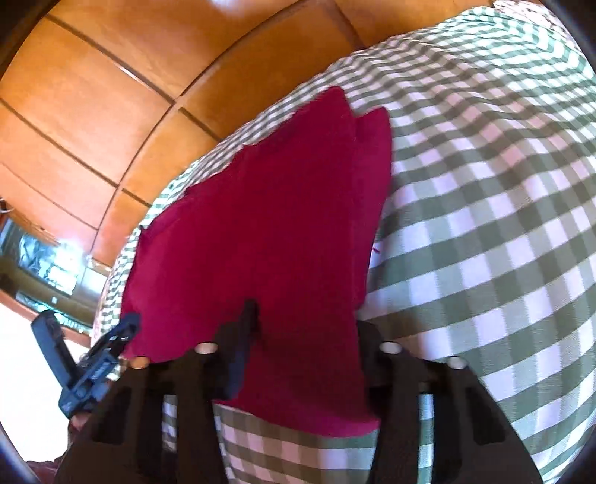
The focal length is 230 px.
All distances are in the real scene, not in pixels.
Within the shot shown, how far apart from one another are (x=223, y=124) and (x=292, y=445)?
0.574 meters

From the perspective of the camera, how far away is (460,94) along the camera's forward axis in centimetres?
13.4

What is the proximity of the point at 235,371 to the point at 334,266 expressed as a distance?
2.58 inches

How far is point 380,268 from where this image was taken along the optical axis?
0.118 m

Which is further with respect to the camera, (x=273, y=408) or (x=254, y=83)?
(x=254, y=83)

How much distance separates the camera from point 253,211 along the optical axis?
0.167 meters

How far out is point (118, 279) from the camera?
560 mm

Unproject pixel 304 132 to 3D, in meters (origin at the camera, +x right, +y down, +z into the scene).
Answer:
(0.005, -0.099, 0.181)

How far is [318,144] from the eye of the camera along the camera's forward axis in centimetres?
15.7

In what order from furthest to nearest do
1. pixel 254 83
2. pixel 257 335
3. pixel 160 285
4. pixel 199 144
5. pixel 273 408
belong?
pixel 199 144
pixel 254 83
pixel 160 285
pixel 257 335
pixel 273 408

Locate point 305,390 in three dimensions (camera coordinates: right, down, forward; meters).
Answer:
(0.003, 0.065, 0.091)

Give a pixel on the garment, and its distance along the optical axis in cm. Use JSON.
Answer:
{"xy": [267, 222], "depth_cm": 15.2}

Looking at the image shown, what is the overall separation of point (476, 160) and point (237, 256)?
17.5cm

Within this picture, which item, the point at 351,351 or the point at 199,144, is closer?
the point at 351,351

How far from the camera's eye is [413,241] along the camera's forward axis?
0.369 feet

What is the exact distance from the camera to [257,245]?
0.494 feet

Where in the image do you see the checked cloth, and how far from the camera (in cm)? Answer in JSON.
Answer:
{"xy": [484, 222], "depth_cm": 9.1}

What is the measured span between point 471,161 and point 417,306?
10.0 cm

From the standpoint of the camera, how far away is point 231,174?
0.225 meters
